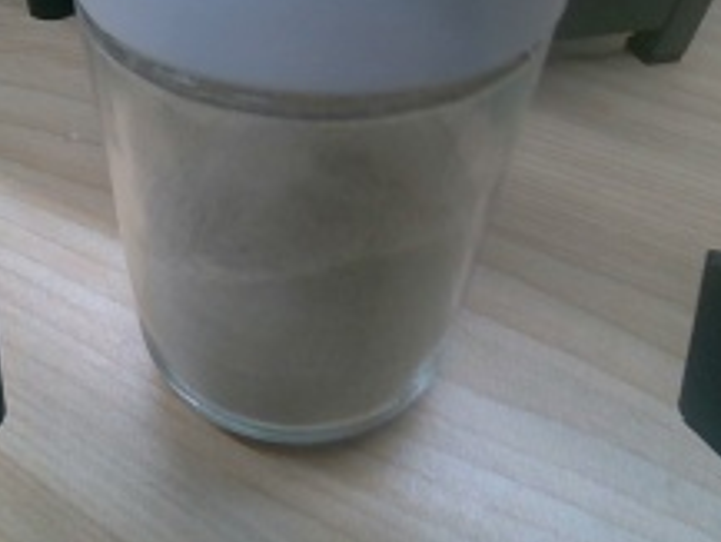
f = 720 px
(1) depth from camera for the spot at column 642, row 304
I need it in inches. Just the number.
Solution: 5.7
(2) What is the depth value of the spot at column 672, row 98? I need it in inches. Just the number.
Solution: 7.5
(3) For the log: distance between the spot at column 559, row 397 and the spot at column 330, row 340? I need it in inches. Just the number.
Solution: 1.9
(4) Camera-to-spot at column 330, row 340 range? I need it in inches. Just the number.
Solution: 3.9
(5) How far is the spot at column 559, row 397 from me, looking through this camera? I need it in inches. Just the number.
Solution: 5.0
(6) Compare the depth of the spot at column 712, row 147 and the spot at column 101, row 530; which is closer to the camera?
Solution: spot at column 101, row 530
(7) What's the depth of the spot at column 370, row 480 in this frame? I need it in inches. Just the number.
Solution: 4.5
